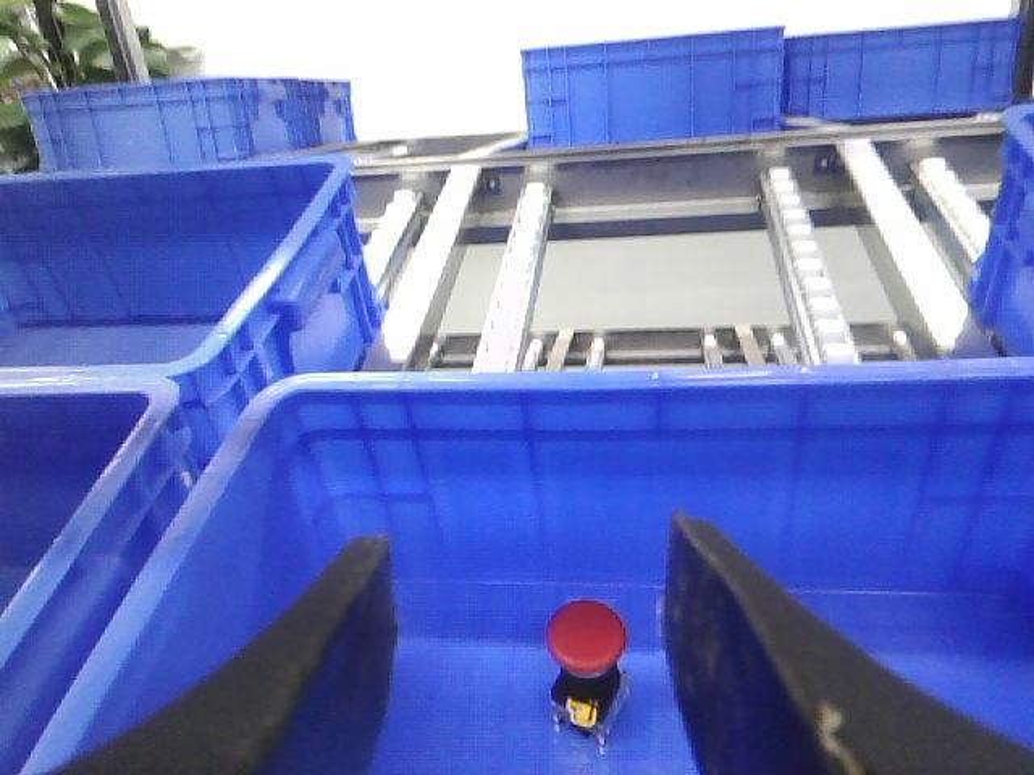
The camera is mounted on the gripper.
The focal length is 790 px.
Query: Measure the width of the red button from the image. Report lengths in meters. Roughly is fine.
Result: approximately 0.04 meters
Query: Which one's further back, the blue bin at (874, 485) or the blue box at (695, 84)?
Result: the blue box
